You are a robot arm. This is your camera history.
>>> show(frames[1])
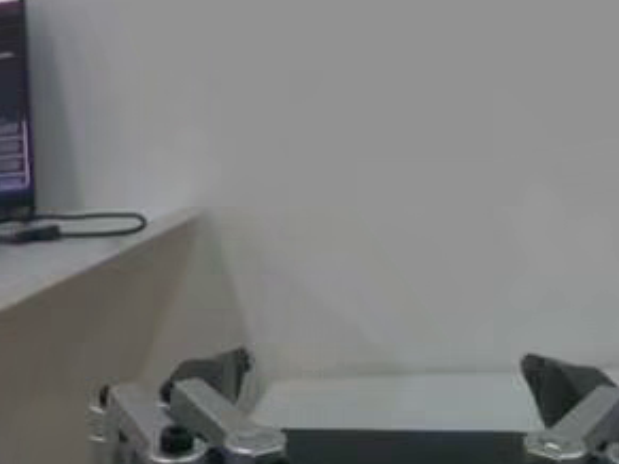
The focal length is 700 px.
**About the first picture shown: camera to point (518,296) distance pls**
The camera is 74.1 cm from point (518,296).

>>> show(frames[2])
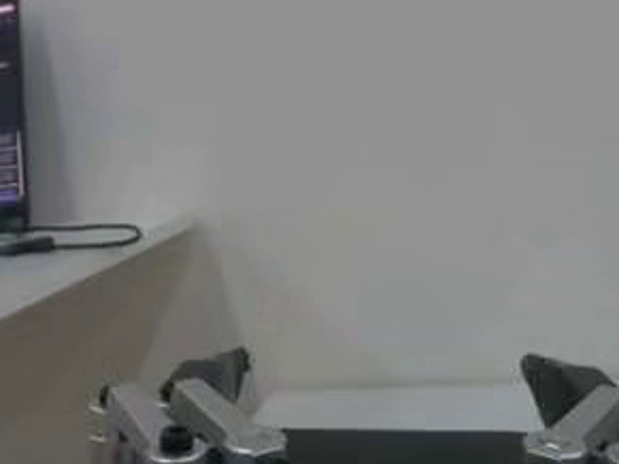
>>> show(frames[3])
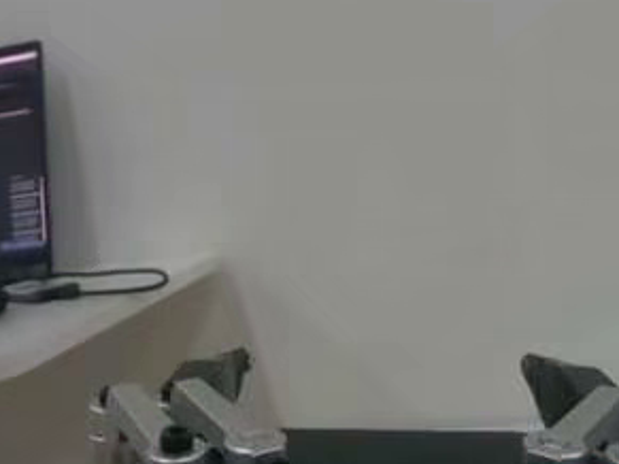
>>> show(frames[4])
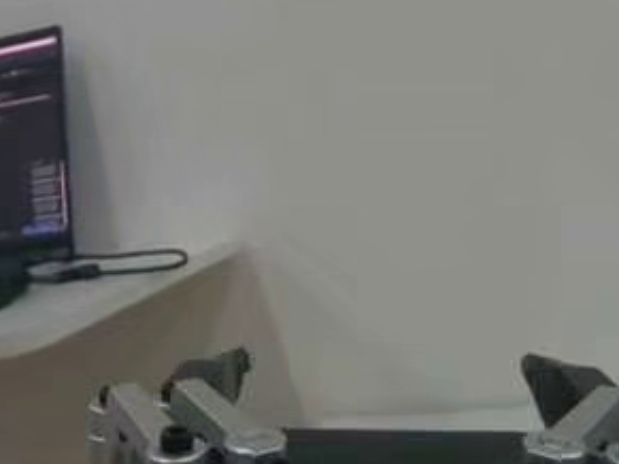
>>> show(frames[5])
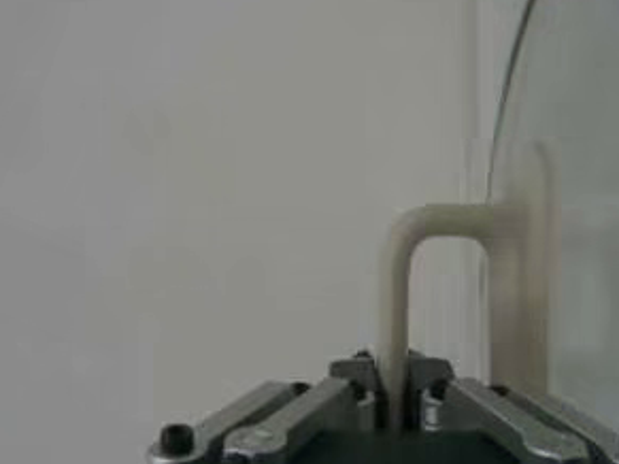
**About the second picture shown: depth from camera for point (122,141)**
Roughly 83.0 cm from the viewpoint.

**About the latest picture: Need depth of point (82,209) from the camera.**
60.6 cm, roughly.

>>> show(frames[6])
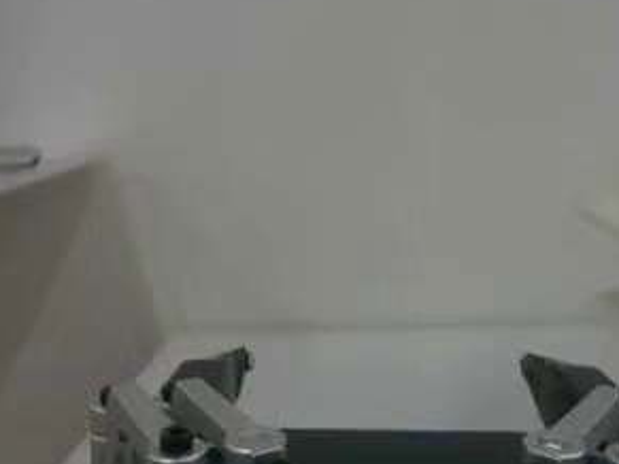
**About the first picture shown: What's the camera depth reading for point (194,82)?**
It's about 80.1 cm away.

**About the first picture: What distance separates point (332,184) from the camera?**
That's 77.6 cm.

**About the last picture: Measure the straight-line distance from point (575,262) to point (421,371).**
Around 20.8 cm, point to point.

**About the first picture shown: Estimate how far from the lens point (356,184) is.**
76.9 cm.

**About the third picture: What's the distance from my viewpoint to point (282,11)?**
It's about 76.2 cm away.

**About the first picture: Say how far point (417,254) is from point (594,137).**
Around 22.1 cm.

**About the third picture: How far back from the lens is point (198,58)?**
Approximately 79.5 cm.

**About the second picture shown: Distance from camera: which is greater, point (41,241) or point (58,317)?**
Point (58,317) is further away.

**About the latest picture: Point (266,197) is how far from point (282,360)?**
Roughly 17.5 cm.

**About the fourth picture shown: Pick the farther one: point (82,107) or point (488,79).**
Point (82,107), by depth.

